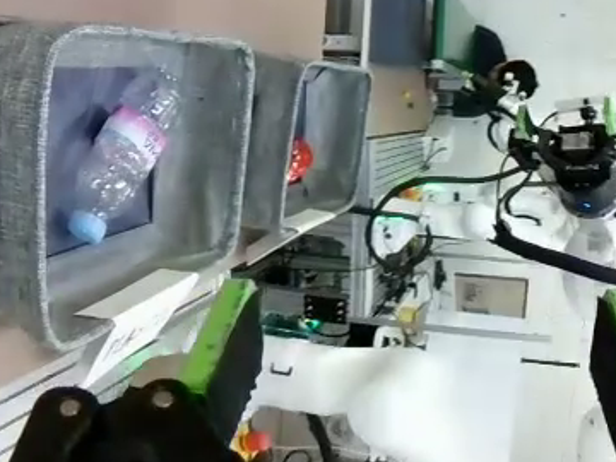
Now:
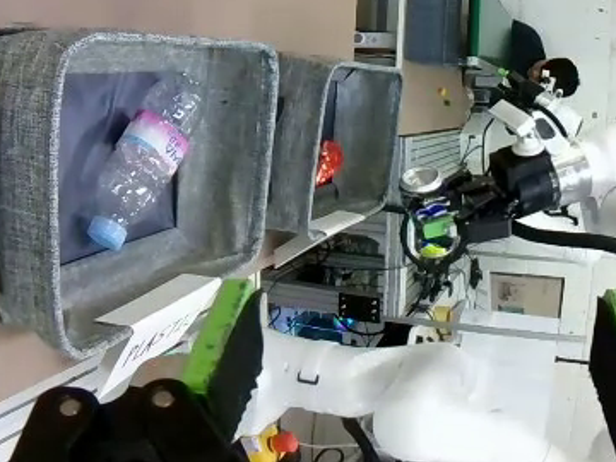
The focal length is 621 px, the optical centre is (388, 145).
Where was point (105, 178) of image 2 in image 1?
[84, 173]
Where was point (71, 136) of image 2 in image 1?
[53, 129]
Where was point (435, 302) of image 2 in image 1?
[401, 303]
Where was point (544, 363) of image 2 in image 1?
[510, 364]
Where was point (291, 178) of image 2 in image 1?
[265, 175]
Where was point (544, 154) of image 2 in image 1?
moved
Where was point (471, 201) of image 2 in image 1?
moved
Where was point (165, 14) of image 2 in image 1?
[143, 11]
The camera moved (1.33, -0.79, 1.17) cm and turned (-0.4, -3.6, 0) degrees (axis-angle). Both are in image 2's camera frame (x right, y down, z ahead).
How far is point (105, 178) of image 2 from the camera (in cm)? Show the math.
In image 1: (84, 173)
Lens distortion: too large to triangulate
Depth by eye ≈ 50.5 cm
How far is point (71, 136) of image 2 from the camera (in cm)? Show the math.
In image 1: (53, 129)
Lens distortion: too large to triangulate
Depth by eye ≈ 46.6 cm
